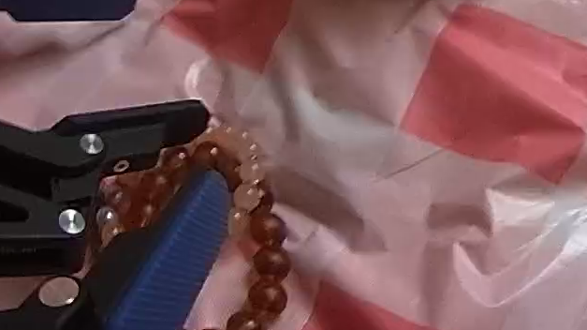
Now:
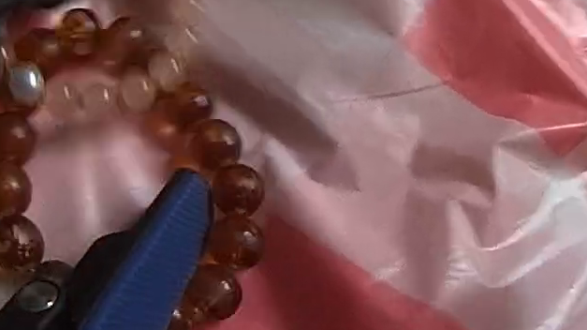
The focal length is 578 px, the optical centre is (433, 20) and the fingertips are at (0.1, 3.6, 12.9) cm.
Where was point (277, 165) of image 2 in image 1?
[324, 245]
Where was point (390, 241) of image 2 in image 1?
[410, 285]
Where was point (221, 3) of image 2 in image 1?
[266, 136]
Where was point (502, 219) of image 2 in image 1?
[501, 250]
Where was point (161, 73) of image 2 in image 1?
[242, 198]
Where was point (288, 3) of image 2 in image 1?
[310, 122]
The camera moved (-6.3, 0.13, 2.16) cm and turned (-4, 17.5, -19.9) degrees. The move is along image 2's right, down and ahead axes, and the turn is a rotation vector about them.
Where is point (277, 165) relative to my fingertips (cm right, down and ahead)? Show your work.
Same point in image 1: (324, 245)
Lens distortion: large, but it has little effect on this depth
With the camera's turn undone = (324, 245) rotated by (4, -17.5, 19.9) degrees = (57, 139)
Disparity in x = 57 − 277 = -220 px
Pixels from centre = 57 − 433 = -376 px
Depth = (focal length × move right − pixels from centre × move ahead) / disparity = (578 × (-6.3) − (-376) × 2.16) / (-220) = (-3641.4 − (-812.16)) / (-220) = -2829.24 / (-220) = 12.9 cm
Right of the camera ≈ -3.6 cm
Down from the camera ≈ 3.4 cm
Offset = (right, down, depth) − fingertips = (-3.6, 3.4, 12.9) − (0.1, 3.6, 12.9) = (-3.7, -0.2, 0.0) cm
Is that point where the fingertips would close? maybe
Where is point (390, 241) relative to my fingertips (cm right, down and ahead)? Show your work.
Same point in image 1: (410, 285)
Lens distortion: large, but it has little effect on this depth
With the camera's turn undone = (410, 285) rotated by (4, -17.5, 19.9) degrees = (142, 202)
Disparity in x = 142 − 390 = -248 px
Pixels from centre = 142 − 433 = -291 px
Depth = (focal length × move right − pixels from centre × move ahead) / disparity = (578 × (-6.3) − (-291) × 2.16) / (-248) = (-3641.4 − (-628.56)) / (-248) = -3012.84 / (-248) = 12.1 cm
Right of the camera ≈ -0.9 cm
Down from the camera ≈ 4.9 cm
Offset = (right, down, depth) − fingertips = (-0.9, 4.9, 12.1) − (0.1, 3.6, 12.9) = (-1.0, 1.3, -0.8) cm
Is that point where the fingertips would close? yes
